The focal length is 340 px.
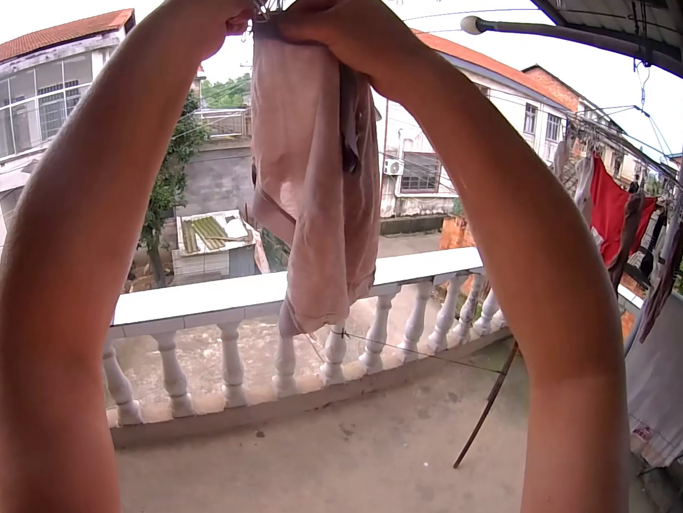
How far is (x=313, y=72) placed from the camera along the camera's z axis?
0.232 m

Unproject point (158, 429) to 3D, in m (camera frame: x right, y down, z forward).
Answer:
(-0.858, 0.837, 1.321)

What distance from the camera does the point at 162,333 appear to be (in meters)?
1.143

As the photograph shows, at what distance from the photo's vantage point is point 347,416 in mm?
1719

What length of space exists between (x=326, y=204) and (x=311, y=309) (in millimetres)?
91

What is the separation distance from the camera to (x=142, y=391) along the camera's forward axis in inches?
191.96

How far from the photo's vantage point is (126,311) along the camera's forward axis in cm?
106.5

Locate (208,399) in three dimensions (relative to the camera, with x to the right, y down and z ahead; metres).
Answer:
(-0.613, 0.677, 1.431)

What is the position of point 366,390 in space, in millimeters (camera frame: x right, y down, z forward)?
(162, 757, 1860)

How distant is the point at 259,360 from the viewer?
589.6 cm

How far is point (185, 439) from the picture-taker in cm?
138.3

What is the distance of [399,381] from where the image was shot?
199.8 centimetres

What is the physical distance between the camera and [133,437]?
126.1 centimetres
